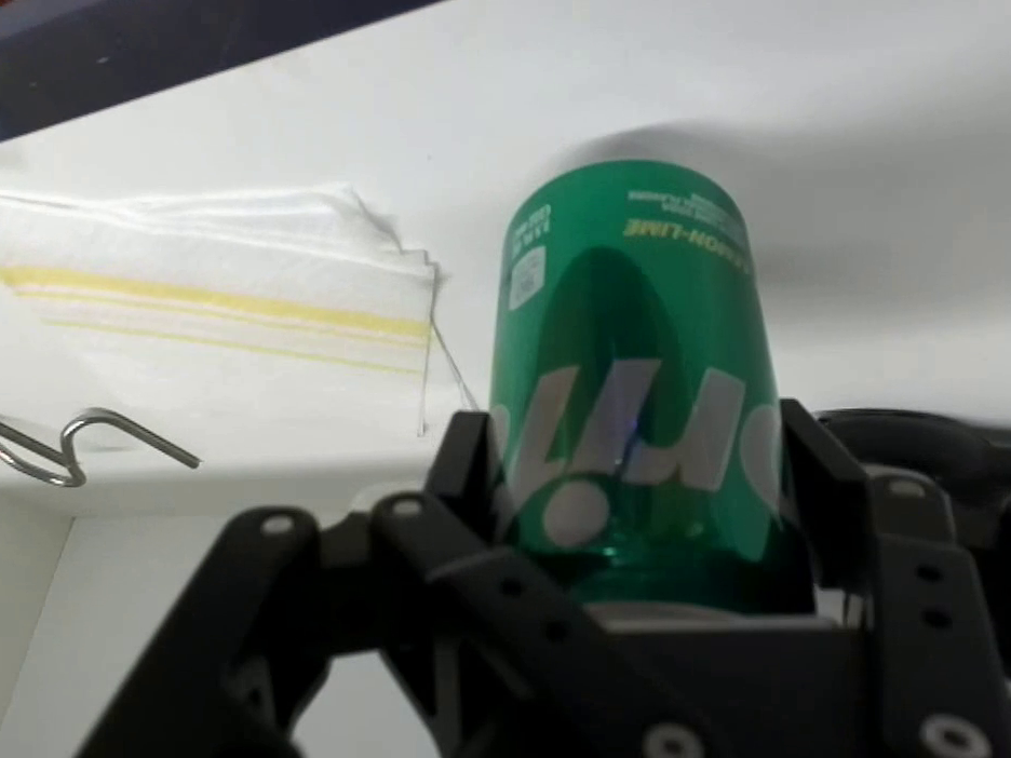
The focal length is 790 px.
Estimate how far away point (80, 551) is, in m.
0.566
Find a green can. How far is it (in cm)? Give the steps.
Position in the image: (634, 383)
Opposite edges: (495, 424), (772, 374)
Size in pixels = √((772 − 495)² + (424 − 374)²) = 281 px
Physical size ≈ 5.2 cm
Depth = focal length × physical size ÷ size in pixels = 790 × 5.2 ÷ 281 = 14.6 cm
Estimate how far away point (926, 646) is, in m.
0.083
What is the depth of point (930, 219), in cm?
20.1
